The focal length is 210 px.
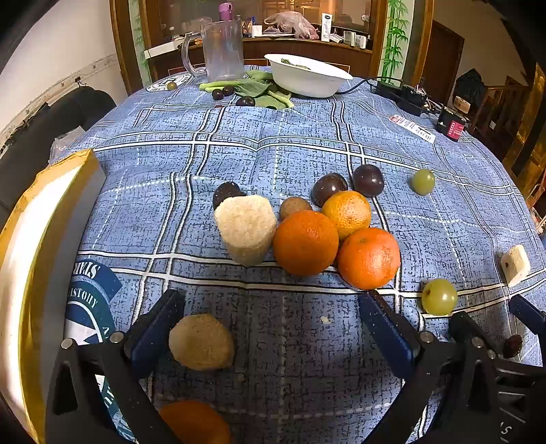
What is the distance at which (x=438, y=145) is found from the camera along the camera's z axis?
0.235m

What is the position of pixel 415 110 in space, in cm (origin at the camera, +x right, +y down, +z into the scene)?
(29.0, -24.1, 29.9)

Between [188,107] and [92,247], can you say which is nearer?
[92,247]

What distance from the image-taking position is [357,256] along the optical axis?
0.324ft

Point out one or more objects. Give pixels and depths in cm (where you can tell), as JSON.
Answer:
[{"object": "white bowl", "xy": [307, 80], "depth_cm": 25.0}, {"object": "clear jug", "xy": [218, 51]}, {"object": "yellow-rimmed box", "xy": [31, 246]}, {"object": "small brown fruit", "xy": [294, 207]}]

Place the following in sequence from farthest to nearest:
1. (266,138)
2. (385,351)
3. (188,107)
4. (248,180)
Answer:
1. (188,107)
2. (266,138)
3. (248,180)
4. (385,351)

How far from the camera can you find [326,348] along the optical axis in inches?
3.70

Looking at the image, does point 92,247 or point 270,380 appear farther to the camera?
point 92,247

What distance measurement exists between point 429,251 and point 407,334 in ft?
0.314

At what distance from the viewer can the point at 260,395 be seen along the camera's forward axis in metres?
0.079

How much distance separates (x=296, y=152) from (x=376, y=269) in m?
0.132

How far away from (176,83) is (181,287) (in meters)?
0.515

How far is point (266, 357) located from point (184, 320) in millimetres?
45

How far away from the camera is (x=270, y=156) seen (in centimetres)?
18.1

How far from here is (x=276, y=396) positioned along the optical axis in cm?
7.9

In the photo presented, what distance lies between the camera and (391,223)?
0.467ft

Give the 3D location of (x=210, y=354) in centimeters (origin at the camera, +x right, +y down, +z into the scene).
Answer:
(-2.8, 5.7, 8.0)

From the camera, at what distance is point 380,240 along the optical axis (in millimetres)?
98
